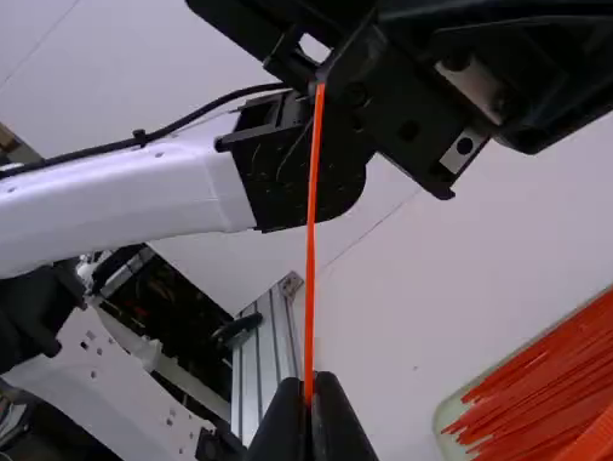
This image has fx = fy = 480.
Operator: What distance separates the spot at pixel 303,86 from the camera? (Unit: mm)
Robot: 229 millimetres
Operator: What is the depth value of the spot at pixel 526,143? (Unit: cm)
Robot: 14 centimetres
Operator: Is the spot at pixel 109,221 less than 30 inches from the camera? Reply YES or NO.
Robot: YES
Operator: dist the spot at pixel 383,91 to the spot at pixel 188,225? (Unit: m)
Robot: 0.16 metres
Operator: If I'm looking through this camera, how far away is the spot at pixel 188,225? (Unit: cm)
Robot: 27 centimetres
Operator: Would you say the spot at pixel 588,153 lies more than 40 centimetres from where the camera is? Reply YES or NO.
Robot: YES
